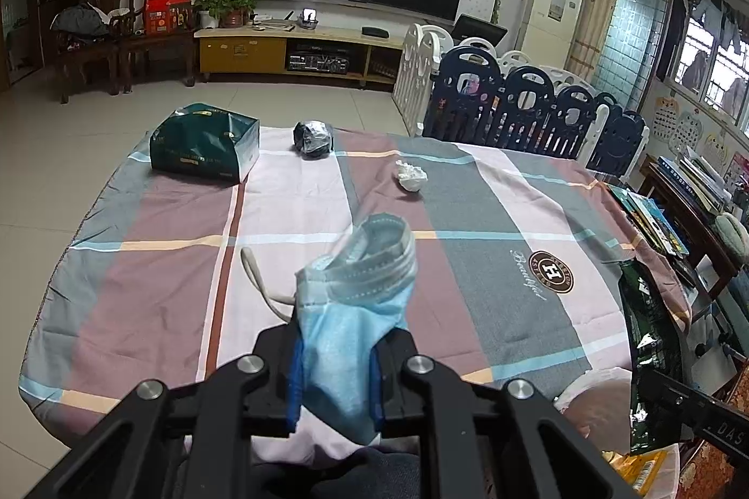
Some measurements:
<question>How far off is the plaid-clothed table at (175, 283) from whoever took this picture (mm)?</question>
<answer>Roughly 321 millimeters from the viewpoint.</answer>
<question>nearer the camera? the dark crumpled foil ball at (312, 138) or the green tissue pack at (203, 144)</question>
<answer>Should be the green tissue pack.</answer>
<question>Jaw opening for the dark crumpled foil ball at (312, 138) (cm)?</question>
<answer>roughly 6.7 centimeters</answer>
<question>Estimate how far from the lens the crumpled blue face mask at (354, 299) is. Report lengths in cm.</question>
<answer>About 10.0 centimeters.</answer>
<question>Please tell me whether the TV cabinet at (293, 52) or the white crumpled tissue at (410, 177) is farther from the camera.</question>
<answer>The TV cabinet is deeper.</answer>
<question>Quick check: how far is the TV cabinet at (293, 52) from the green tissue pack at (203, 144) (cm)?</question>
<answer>Around 198.3 centimeters.</answer>
